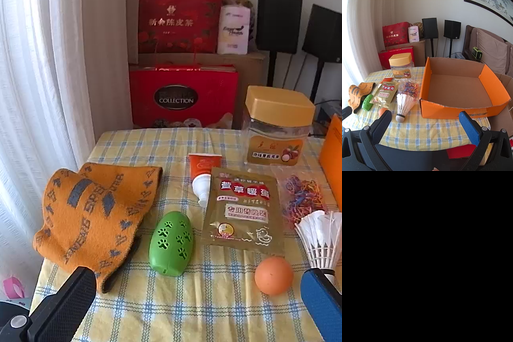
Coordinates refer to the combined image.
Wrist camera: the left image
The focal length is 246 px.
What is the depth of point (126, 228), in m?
0.247
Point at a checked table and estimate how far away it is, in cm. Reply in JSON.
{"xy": [200, 324], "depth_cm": 20.7}
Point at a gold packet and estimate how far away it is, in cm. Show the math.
Pixel: (243, 212)
Edges: (207, 205), (281, 216)
Apparent size = √((281 − 207)² + (216 − 205)²) = 75 px
Physical size ≈ 8.6 cm
Distance = focal length × physical size ÷ apparent size = 246 × 8.6 ÷ 75 = 28.2 cm
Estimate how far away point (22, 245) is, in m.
0.391
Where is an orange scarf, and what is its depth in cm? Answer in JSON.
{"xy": [93, 217], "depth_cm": 25.0}
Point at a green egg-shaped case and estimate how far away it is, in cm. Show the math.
Pixel: (171, 243)
Edges: (150, 239), (193, 247)
Apparent size = √((193 − 150)² + (247 − 239)²) = 44 px
Physical size ≈ 4.6 cm
Distance = focal length × physical size ÷ apparent size = 246 × 4.6 ÷ 44 = 25.7 cm
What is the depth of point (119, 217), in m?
0.249
